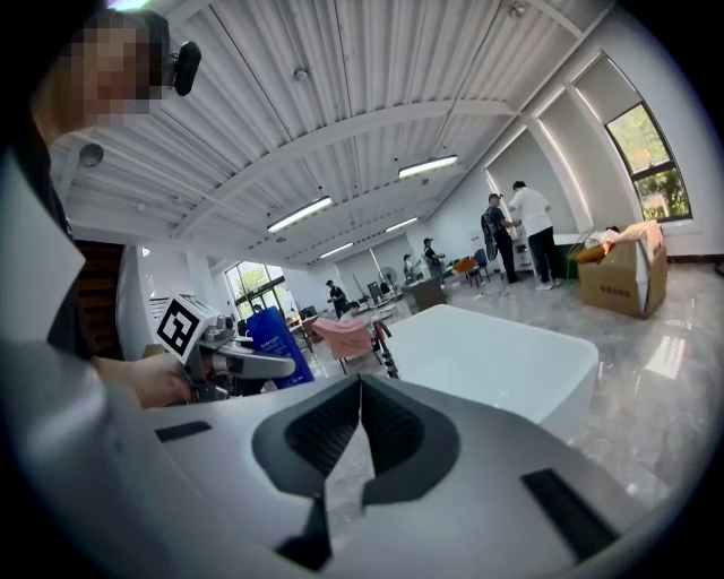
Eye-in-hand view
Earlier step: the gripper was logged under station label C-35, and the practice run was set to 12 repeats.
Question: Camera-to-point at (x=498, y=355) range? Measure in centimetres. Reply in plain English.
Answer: 87 centimeters.

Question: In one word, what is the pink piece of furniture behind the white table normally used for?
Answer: Sitting

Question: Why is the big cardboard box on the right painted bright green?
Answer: The cardboard box on the right isn't green; it is plain brown.

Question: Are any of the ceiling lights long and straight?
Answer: Yes, several are.

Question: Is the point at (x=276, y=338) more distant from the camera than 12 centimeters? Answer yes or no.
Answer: Yes.

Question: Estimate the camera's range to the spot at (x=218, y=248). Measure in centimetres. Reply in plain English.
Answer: The depth is 261 centimeters.

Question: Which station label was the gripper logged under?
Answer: The gripper was logged under station label C-35.

